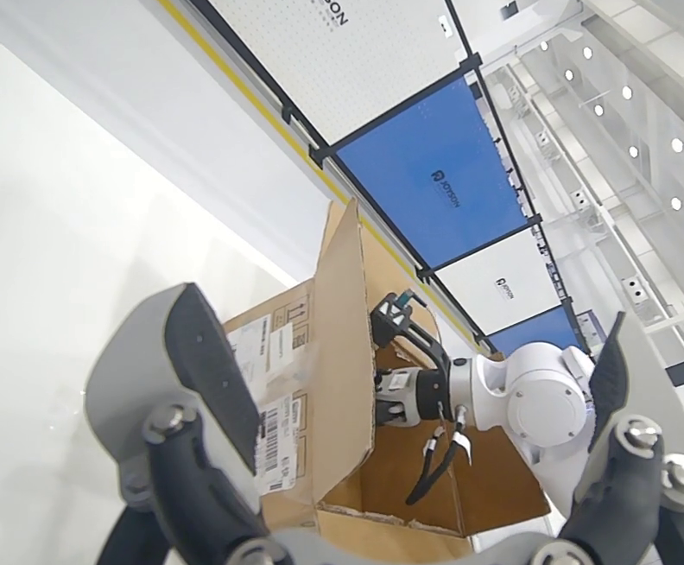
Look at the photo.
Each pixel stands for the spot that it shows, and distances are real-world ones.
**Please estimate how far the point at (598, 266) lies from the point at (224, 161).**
615 centimeters

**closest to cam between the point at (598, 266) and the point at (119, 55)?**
the point at (119, 55)

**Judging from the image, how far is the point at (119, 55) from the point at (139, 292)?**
158 centimeters

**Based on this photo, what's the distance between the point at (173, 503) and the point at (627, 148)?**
815 centimeters

